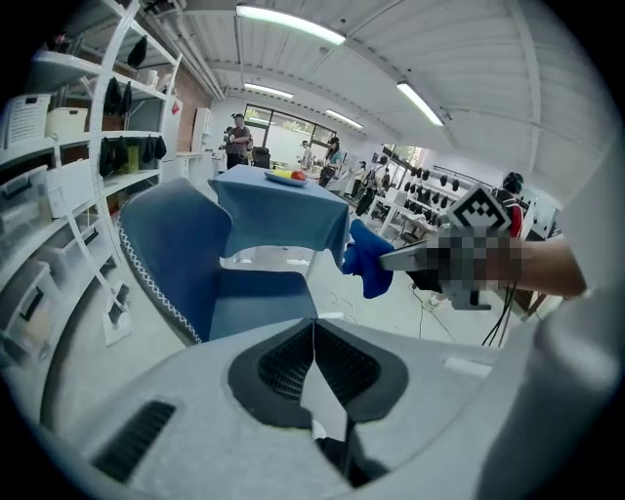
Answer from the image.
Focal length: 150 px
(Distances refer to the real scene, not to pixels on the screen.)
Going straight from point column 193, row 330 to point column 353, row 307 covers 1.15 metres.
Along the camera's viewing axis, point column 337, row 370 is 0.08 metres out.
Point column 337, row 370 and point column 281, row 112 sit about 5.70 metres from each other.
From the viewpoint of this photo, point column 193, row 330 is 0.18 metres away.
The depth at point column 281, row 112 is 3.60 metres.
